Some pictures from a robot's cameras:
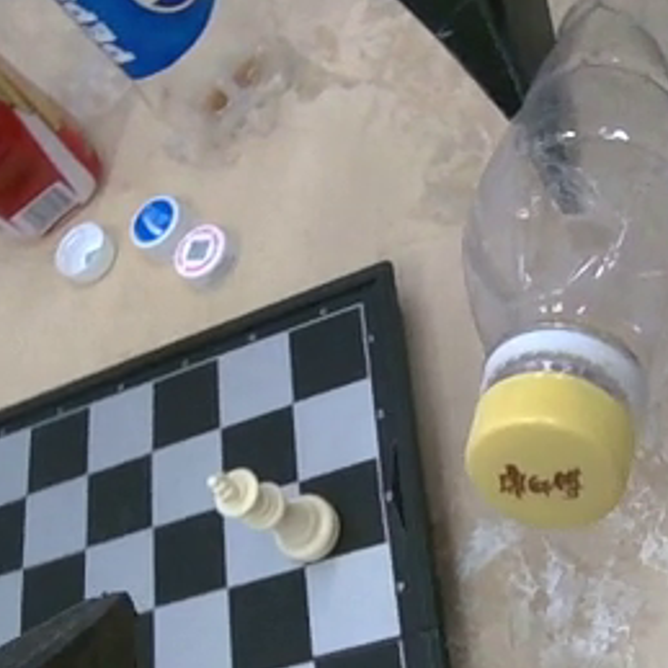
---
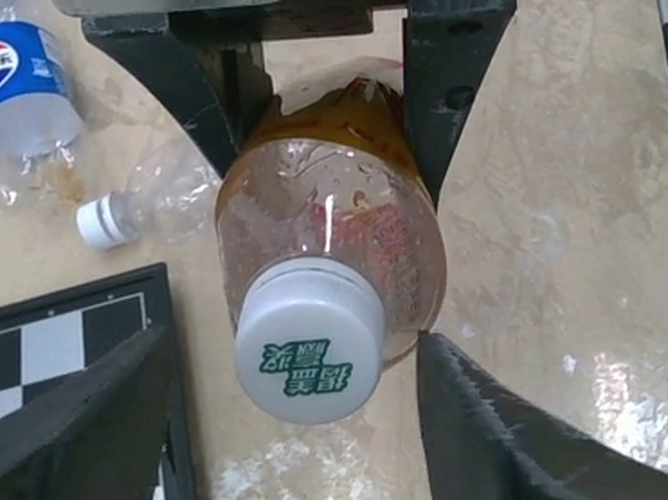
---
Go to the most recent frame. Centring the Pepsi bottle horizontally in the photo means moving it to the right.
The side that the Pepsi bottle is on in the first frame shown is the left.
